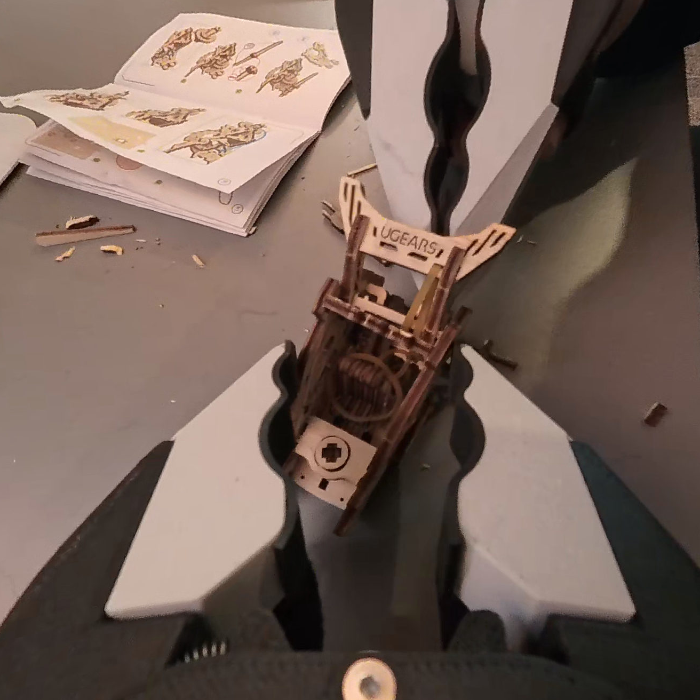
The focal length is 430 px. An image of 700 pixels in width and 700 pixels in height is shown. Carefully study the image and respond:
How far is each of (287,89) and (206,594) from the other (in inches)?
11.93

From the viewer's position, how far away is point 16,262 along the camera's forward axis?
25.3 cm

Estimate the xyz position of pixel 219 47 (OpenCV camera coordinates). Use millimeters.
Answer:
(-88, -206, 328)

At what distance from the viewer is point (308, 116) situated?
279 millimetres

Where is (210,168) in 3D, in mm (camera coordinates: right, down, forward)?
(-70, -91, 238)

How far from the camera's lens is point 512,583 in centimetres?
5.9

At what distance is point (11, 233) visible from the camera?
10.46 inches

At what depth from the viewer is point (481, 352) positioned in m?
0.183

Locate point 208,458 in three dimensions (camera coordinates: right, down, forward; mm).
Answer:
(-28, 23, 87)

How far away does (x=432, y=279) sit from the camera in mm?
132

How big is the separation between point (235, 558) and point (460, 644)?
0.036 metres

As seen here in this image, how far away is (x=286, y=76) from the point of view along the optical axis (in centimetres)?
29.8

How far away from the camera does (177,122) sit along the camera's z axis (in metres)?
0.273

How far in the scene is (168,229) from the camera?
250mm
